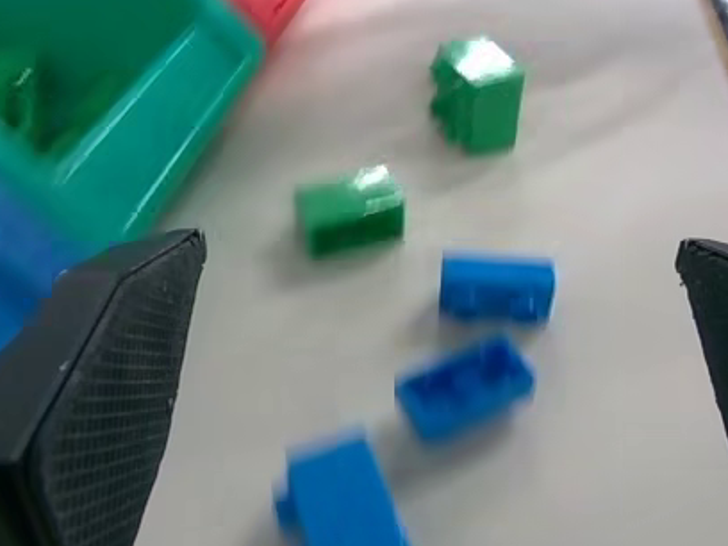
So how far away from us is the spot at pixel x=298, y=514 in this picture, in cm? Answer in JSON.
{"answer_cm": 15.9}
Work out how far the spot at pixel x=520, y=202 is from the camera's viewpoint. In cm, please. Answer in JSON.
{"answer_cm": 24.8}
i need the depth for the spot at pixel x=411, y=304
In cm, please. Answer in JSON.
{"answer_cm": 21.7}
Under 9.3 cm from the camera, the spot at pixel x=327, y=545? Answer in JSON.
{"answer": false}
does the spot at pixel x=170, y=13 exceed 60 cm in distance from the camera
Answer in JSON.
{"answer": false}
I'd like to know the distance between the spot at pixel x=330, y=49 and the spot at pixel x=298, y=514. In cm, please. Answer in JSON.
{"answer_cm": 23.0}
